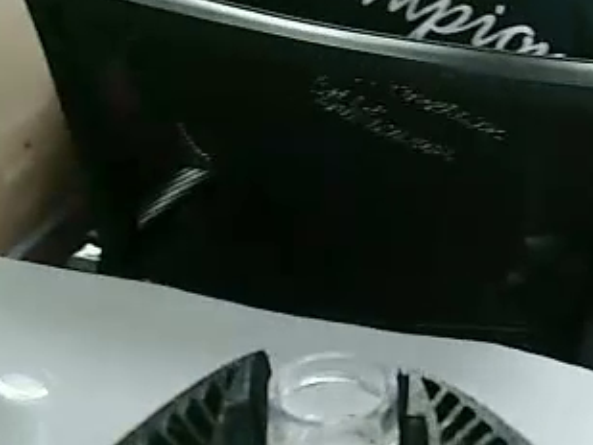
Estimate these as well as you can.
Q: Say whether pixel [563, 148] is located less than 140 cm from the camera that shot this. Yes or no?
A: Yes.
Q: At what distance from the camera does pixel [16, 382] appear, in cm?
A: 25.2 cm.
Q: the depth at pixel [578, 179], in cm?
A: 57.1 cm.
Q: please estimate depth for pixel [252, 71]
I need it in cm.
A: 59.2 cm.
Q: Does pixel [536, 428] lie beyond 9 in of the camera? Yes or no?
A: Yes.
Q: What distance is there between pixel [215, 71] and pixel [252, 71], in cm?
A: 2.6 cm.
